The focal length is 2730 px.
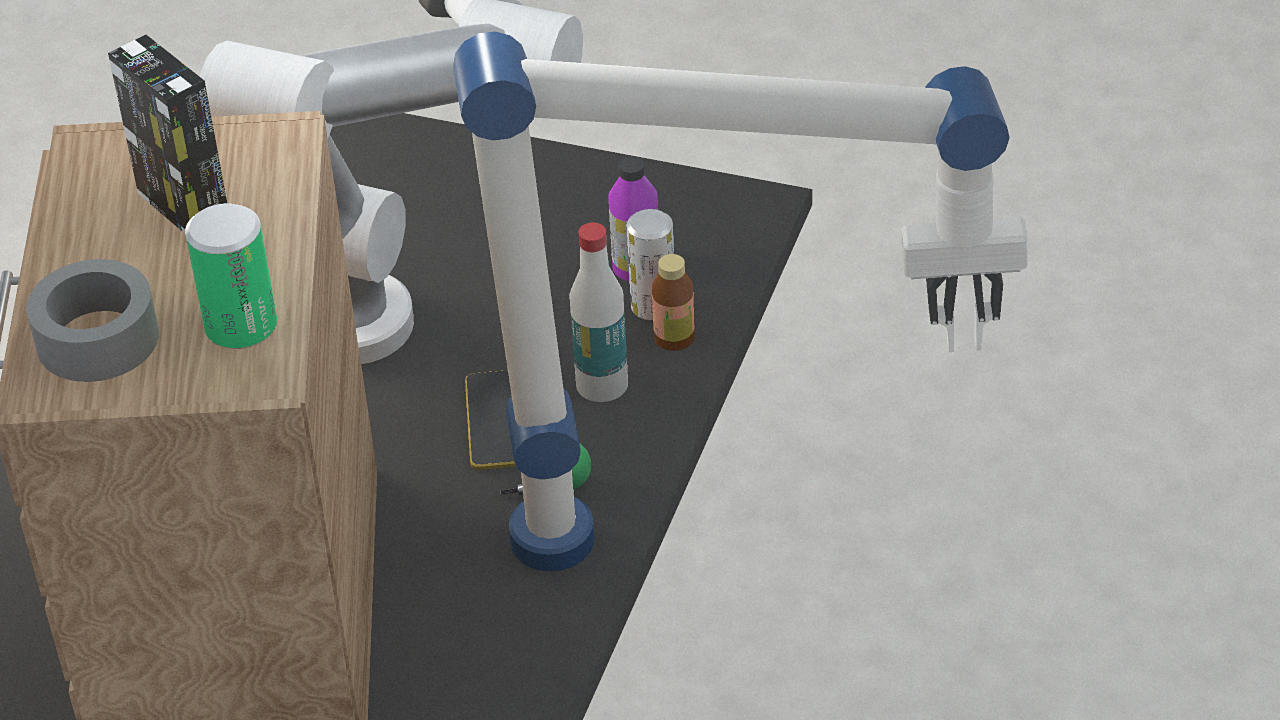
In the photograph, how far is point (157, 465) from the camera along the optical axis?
243.2 cm

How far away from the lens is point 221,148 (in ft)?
8.721

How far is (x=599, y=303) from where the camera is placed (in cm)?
301.0

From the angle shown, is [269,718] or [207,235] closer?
[207,235]

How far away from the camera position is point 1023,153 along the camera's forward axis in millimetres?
4610

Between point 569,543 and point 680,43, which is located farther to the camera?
point 680,43

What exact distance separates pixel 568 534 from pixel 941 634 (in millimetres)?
1077

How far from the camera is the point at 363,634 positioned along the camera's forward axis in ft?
9.155

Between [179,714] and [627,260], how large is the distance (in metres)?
0.852

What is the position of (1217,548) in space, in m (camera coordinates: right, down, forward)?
(0.836, 0.273, 3.945)

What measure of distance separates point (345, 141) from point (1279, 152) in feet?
6.011

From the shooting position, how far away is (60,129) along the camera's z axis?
268.9cm

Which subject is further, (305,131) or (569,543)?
(569,543)

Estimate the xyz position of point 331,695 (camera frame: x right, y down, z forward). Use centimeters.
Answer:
(-30.1, 32.8, 266.1)

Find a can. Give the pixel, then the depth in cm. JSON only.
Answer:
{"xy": [231, 275], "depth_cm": 238.4}

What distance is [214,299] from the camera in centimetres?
240.5

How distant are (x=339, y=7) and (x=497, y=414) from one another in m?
2.060

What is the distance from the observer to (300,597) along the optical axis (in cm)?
256.1
